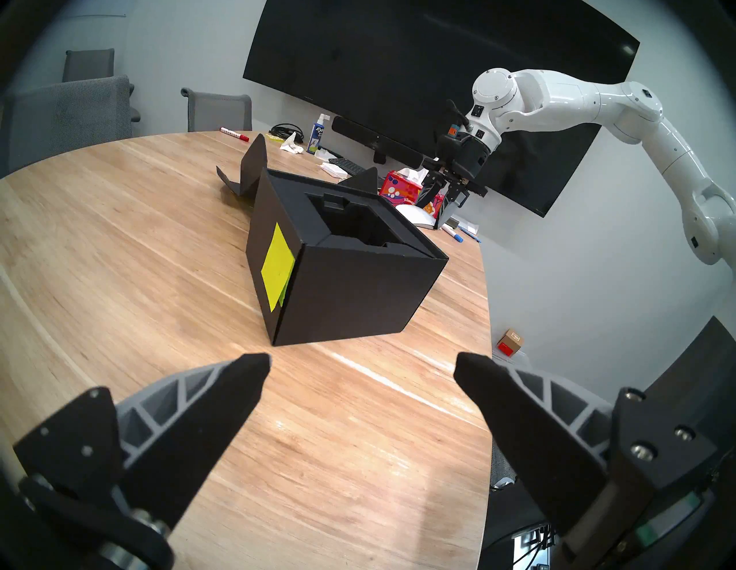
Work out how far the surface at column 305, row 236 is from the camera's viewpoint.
around 28.3cm
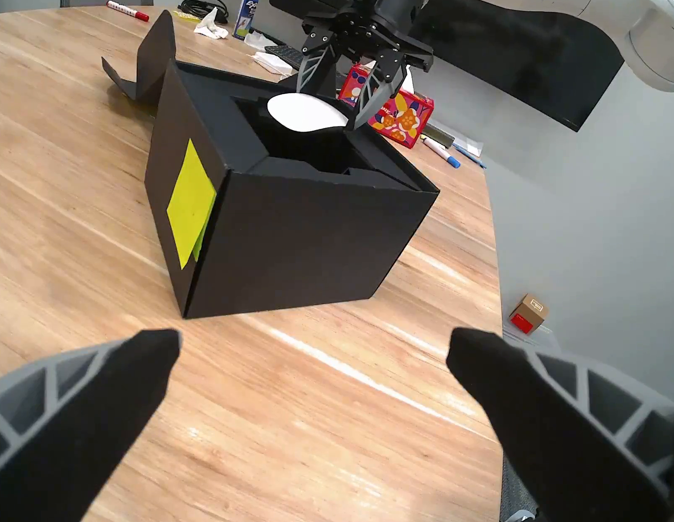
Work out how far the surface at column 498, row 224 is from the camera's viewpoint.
around 155.4cm
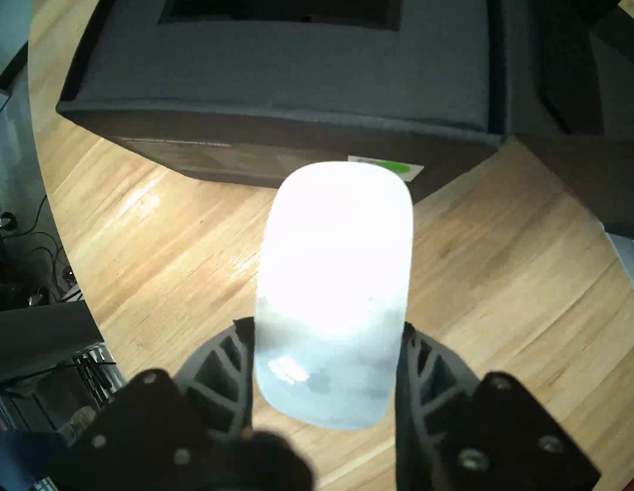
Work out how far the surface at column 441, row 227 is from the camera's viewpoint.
around 25.1cm
